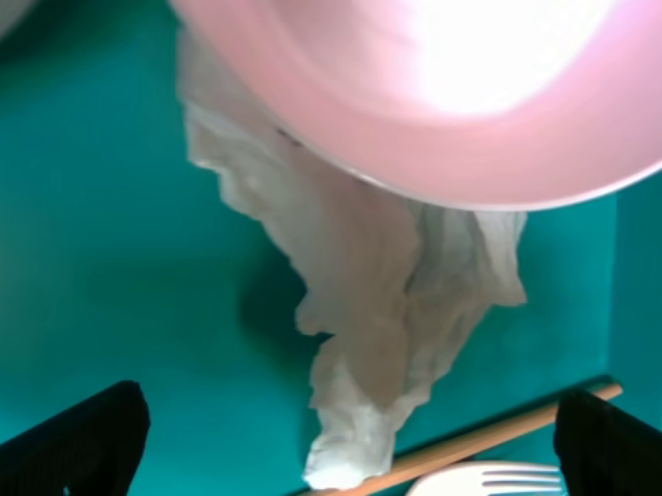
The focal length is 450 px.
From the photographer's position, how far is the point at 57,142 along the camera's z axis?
4.27 inches

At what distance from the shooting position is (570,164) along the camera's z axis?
0.085 metres

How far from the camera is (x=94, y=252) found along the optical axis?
0.118m

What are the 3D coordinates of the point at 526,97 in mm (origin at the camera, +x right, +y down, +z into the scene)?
(49, -38, 110)

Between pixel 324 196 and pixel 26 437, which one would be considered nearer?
pixel 26 437

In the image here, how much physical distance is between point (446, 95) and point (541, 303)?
73mm

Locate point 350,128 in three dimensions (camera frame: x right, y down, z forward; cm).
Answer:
(0.4, -2.5, 9.2)

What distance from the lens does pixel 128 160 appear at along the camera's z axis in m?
0.112

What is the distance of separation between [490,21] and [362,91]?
0.037m

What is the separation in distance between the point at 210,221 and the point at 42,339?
0.056m

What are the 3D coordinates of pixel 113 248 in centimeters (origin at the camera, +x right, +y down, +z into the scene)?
(-5.6, 0.0, 11.8)

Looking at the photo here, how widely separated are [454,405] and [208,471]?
82 mm

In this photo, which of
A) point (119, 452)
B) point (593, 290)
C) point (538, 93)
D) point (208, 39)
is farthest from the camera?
point (593, 290)

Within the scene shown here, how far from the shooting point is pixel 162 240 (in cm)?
11.9

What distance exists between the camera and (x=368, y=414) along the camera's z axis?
120mm

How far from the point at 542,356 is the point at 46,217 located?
15.1 cm

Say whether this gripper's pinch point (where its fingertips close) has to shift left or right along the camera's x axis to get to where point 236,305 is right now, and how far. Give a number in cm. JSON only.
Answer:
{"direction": "left", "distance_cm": 3.0}

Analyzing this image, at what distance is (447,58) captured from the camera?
110 mm

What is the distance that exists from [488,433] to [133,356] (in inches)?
4.49

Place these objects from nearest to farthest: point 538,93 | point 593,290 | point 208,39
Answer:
point 208,39, point 538,93, point 593,290

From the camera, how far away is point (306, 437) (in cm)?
14.3

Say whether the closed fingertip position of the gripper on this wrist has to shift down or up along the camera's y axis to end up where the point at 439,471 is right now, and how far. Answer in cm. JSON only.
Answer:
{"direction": "down", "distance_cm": 4.1}

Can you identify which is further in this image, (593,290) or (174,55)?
(593,290)

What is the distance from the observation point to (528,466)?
152 mm

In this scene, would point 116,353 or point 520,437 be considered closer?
point 116,353

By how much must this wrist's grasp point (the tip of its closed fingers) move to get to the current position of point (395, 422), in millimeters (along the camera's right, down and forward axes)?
(14, 15, 29)

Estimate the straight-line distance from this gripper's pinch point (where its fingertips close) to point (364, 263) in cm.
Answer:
3.2
